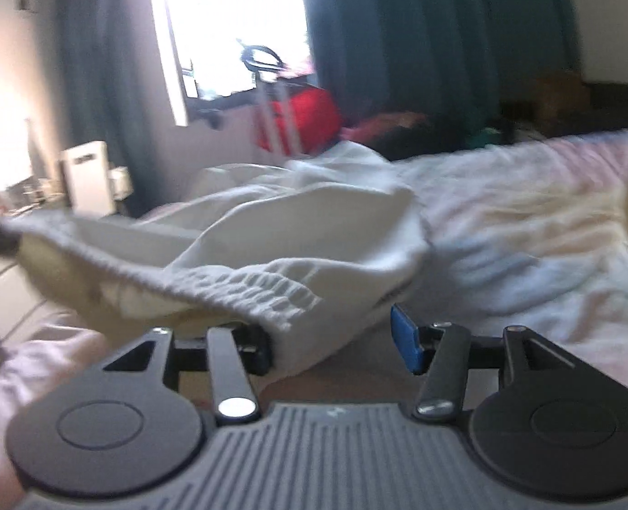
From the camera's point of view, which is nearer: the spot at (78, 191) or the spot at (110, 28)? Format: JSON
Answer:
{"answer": "spot at (78, 191)"}
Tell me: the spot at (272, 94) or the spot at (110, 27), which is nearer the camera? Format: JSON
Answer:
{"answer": "spot at (272, 94)"}
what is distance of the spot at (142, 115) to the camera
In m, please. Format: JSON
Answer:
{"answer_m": 1.76}
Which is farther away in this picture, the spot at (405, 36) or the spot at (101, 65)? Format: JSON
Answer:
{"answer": "spot at (101, 65)"}
